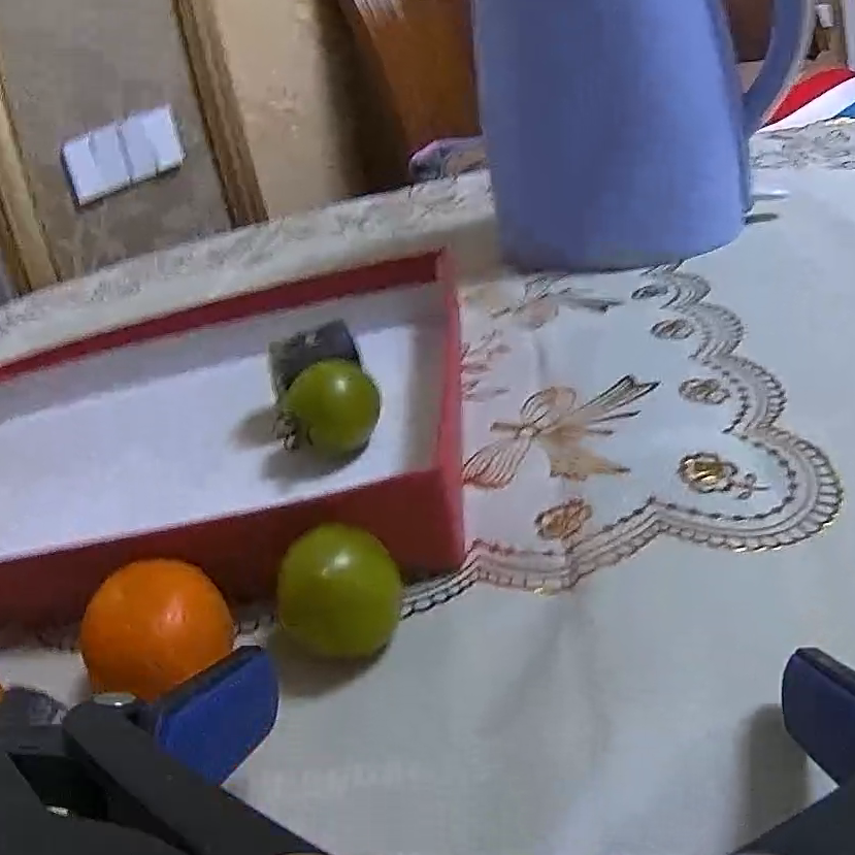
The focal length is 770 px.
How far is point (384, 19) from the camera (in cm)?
110.4
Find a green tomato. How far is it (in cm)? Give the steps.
Pixel: (335, 583)
Edge pixels: (335, 657), (343, 525)
Size in pixels = sqrt((343 - 335)^2 + (657 - 525)^2) = 132 px
Physical size: about 3.3 cm
Distance from the camera = focal length * physical size / size in pixels = 770 * 3.3 / 132 = 19.2 cm
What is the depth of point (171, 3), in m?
0.890
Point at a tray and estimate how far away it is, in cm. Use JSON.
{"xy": [129, 442], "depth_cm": 31.5}
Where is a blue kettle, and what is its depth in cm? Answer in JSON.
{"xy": [616, 117], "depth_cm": 36.3}
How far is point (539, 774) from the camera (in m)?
0.153
